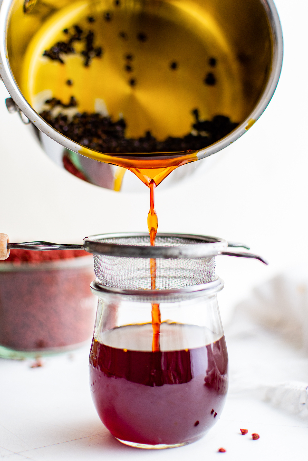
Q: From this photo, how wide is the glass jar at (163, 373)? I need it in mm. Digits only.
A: 70
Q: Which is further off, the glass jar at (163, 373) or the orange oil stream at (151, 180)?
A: orange oil stream
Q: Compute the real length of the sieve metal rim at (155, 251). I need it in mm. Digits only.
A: 71
